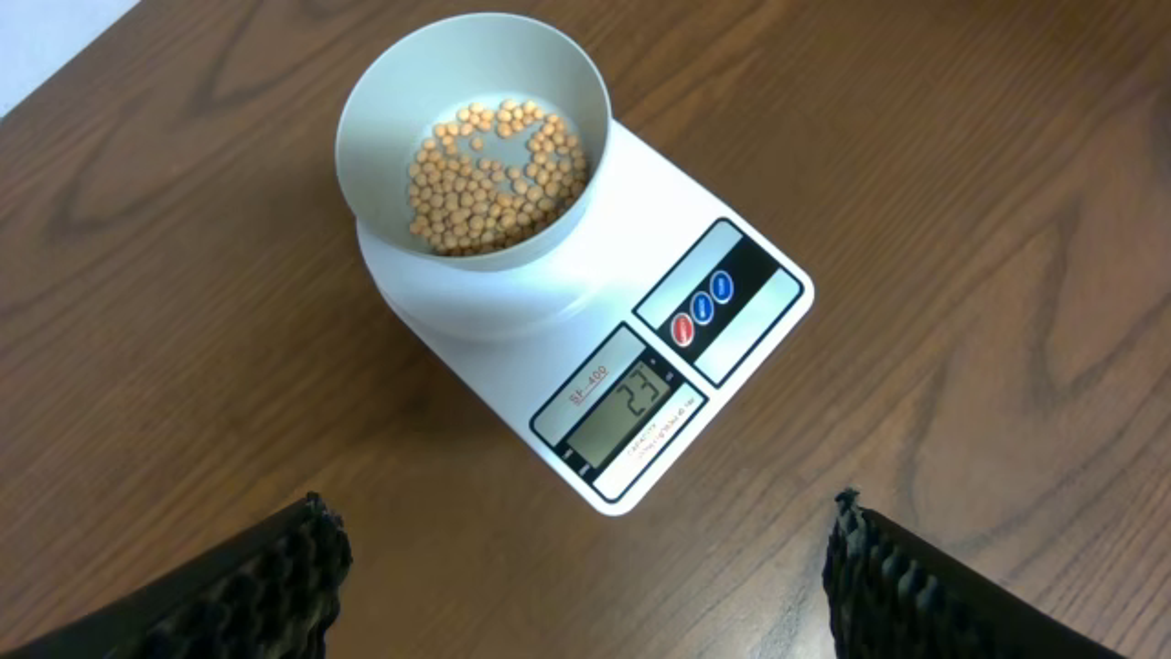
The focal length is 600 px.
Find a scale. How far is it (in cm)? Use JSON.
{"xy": [608, 339], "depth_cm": 28.7}
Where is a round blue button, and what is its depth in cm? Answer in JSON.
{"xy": [721, 280], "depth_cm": 29.1}
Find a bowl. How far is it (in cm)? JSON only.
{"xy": [482, 57], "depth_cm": 28.0}
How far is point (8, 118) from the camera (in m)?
0.38
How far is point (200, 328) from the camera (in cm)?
33.1
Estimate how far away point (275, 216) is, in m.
0.34
